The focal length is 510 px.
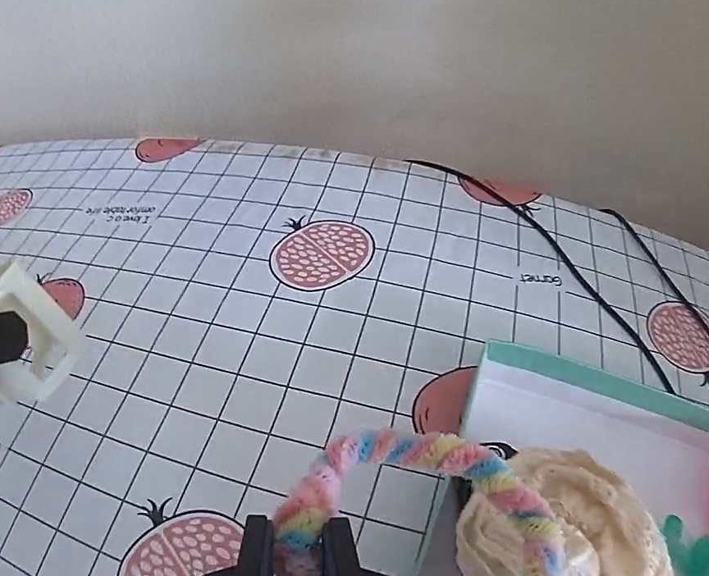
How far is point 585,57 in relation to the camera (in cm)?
36.5

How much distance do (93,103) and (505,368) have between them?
1.788 feet

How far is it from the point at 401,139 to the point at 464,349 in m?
0.268

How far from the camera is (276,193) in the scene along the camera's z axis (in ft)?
1.254

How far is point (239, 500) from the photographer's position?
21.9 centimetres

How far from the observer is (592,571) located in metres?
0.129

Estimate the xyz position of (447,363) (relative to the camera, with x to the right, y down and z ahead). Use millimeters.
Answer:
(52, 40, 276)

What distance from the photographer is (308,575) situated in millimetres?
109

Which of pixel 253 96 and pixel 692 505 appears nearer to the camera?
pixel 692 505

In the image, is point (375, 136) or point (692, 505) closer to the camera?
point (692, 505)

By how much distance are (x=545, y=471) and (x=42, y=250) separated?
1.247 ft

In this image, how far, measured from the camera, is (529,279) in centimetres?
32.3

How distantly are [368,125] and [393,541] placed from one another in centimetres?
38.6

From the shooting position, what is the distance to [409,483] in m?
0.227

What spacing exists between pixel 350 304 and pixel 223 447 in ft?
0.378

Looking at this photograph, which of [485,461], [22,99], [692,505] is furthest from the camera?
[22,99]

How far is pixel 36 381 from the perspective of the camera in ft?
0.584

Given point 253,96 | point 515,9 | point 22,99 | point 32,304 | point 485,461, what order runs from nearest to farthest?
point 485,461 < point 32,304 < point 515,9 < point 253,96 < point 22,99

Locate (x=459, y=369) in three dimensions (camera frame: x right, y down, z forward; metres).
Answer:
(0.058, 0.043, 0.273)

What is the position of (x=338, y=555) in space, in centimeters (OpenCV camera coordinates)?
(-0.2, 5.5, 9.4)

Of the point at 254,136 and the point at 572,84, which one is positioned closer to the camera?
the point at 572,84

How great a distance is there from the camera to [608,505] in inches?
6.19

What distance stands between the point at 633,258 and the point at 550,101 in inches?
6.21
